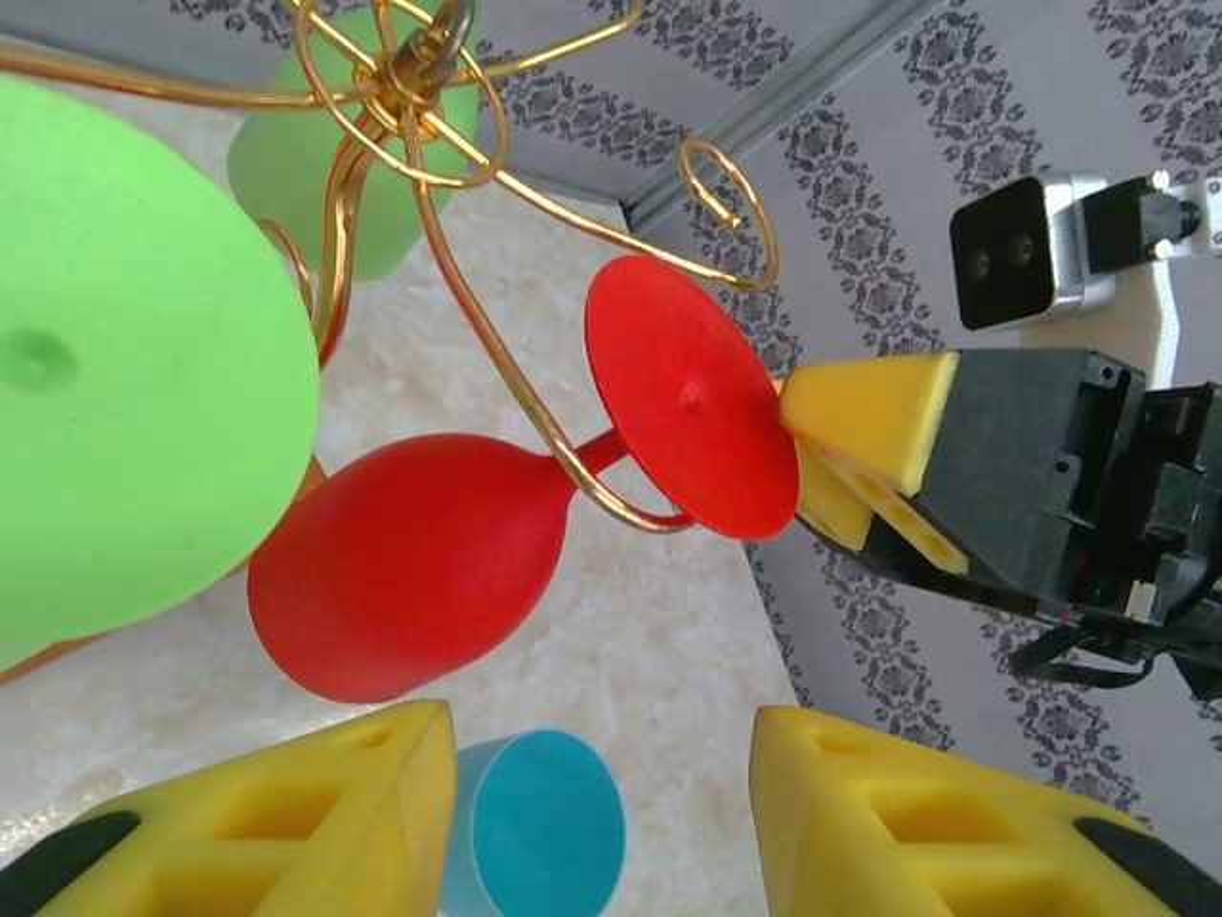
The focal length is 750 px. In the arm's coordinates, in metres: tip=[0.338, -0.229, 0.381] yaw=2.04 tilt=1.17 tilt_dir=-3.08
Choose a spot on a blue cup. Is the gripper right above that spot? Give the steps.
Blue cup: pixel (535, 824)
Going straight down, the gripper lands at: (14, 862)
Gap right in the image ≈ 0.176 m
Gap up in the image ≈ 0.020 m
Image right, in the arm's axes = (cos(yaw), sin(yaw)) = (cos(2.04), sin(2.04)) = (-0.452, 0.892)
Image up, in the arm's axes = (-sin(yaw), cos(yaw)) = (-0.892, -0.452)
Move = gap right × image right + gap up × image up = 0.176 × (-0.452, 0.892) + 0.020 × (-0.892, -0.452) = (-0.097, 0.148) m
Goal = tip + move = (0.338, -0.229) + (-0.097, 0.148) = (0.241, -0.081) m
Length of the move = √((-0.097)² + 0.148²) = 0.177 m
Lined up (within 0.02 m)? 0.177 ≥ 0.02, so no
